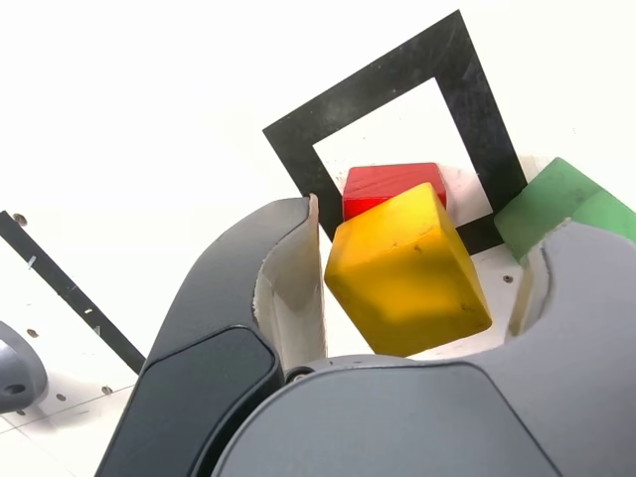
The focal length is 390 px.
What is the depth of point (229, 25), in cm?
16.7
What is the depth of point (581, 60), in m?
0.152
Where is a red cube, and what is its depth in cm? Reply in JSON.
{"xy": [372, 184], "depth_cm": 16.3}
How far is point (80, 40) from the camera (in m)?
0.181
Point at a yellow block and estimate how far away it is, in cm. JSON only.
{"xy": [400, 273], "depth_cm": 11.6}
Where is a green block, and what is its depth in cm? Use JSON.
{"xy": [559, 189], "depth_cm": 15.6}
